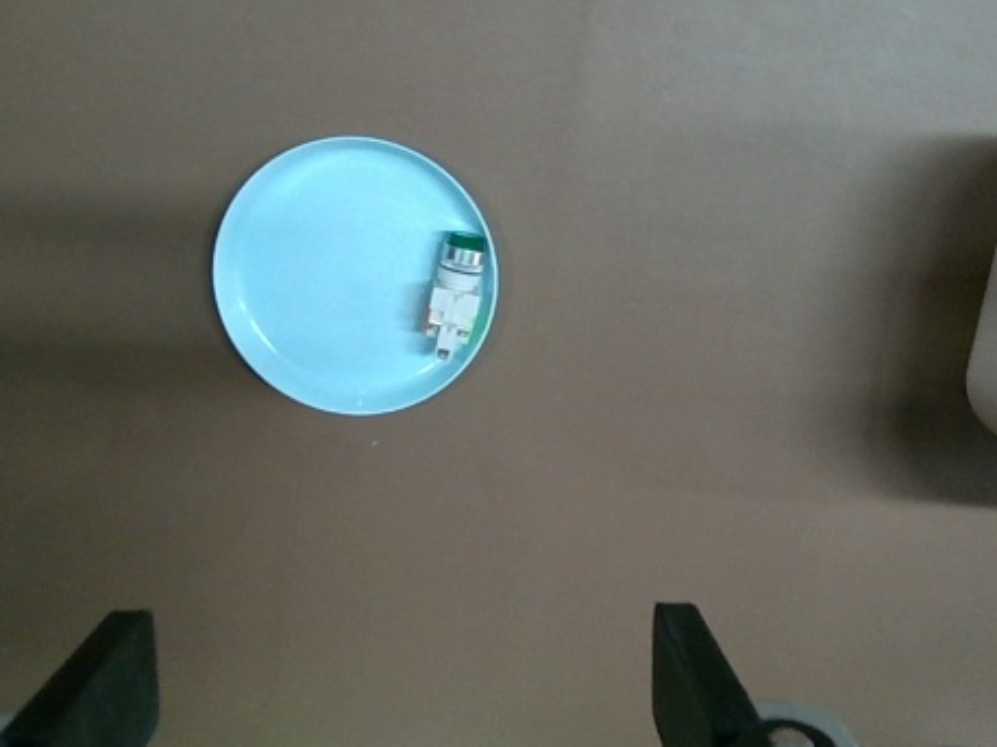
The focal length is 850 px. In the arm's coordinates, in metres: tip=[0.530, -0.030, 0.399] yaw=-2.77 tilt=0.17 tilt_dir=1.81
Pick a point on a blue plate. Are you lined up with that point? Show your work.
Blue plate: pixel (331, 234)
Where the gripper would land: (459, 248)
Offset right in the image ≈ -0.085 m
Offset up in the image ≈ 0.006 m
Image right, in the arm's axes = (cos(yaw), sin(yaw)) = (cos(-2.77), sin(-2.77)) = (-0.932, -0.363)
Image up, in the arm's axes = (-sin(yaw), cos(yaw)) = (0.363, -0.932)
Move = offset right · image right + offset up · image up = -0.085 · (-0.932, -0.363) + 0.006 · (0.363, -0.932) = (0.081, 0.025) m
New position = tip + move = (0.530, -0.030) + (0.081, 0.025) = (0.611, -0.005) m
Distance to move = √(0.081² + 0.025²) = 0.085 m
Lined up (within 0.02 m)? 0.085 ≥ 0.02, so no
